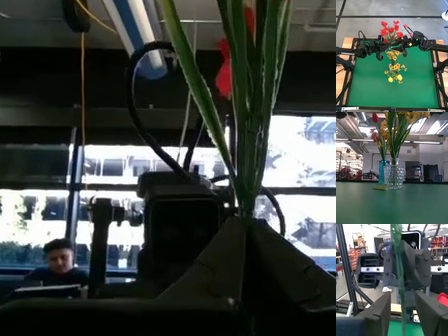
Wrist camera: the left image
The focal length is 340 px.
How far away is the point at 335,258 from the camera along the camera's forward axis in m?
2.968

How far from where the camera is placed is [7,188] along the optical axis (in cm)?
335.1

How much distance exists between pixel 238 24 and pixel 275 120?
331.7 cm

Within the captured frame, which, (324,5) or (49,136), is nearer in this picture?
(324,5)

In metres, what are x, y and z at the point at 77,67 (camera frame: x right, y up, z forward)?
(-0.836, 0.951, 3.346)

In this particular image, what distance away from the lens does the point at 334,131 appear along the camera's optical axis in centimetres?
312.3

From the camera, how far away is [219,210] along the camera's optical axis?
18.9 cm

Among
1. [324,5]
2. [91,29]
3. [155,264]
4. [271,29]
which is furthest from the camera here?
[91,29]

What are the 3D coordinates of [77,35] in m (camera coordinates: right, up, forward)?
(-0.805, 1.196, 3.187)

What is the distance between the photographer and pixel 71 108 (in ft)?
10.771

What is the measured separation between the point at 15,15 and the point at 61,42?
426mm

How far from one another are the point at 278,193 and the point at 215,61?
1434mm

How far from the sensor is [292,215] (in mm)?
3099

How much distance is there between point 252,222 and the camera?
9.5 cm

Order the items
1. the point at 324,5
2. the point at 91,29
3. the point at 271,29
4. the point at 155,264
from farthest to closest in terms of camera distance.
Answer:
the point at 91,29
the point at 324,5
the point at 155,264
the point at 271,29

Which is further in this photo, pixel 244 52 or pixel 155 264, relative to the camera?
pixel 155 264

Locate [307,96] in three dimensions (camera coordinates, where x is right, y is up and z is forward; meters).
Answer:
(1.355, 0.694, 3.104)

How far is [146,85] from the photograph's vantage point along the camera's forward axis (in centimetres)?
322.9

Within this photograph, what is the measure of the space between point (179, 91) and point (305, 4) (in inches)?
51.35

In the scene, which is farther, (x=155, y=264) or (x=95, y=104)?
(x=95, y=104)

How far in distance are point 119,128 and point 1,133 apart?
3.712ft

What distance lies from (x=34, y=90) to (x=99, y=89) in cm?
61.3

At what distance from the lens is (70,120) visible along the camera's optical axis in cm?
326.4
